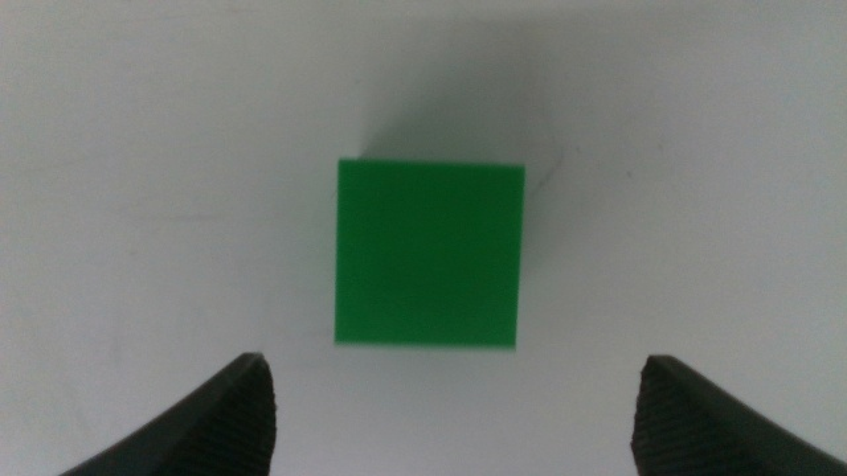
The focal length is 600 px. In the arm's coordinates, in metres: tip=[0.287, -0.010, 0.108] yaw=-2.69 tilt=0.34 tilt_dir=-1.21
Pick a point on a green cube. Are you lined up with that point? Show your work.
Green cube: pixel (428, 251)
Going straight down, the gripper lands at: (440, 360)
Error right in the picture: about -0.003 m
Error up in the picture: about 0.029 m
Picture right, in the arm's axes = (cos(yaw), sin(yaw)) = (cos(-2.69), sin(-2.69)) = (-0.900, -0.436)
Picture up, in the arm's axes = (-sin(yaw), cos(yaw)) = (0.436, -0.900)
Move = error right * picture right + error up * picture up = -0.003 * (-0.900, -0.436) + 0.029 * (0.436, -0.900) = (0.015, -0.025) m
New position = tip + move = (0.287, -0.010) + (0.015, -0.025) = (0.302, -0.035) m
Length of the move = sqrt(0.015^2 + (-0.025)^2) = 0.029 m
Lined up (within 0.02 m)? 0.029 >= 0.02, so no
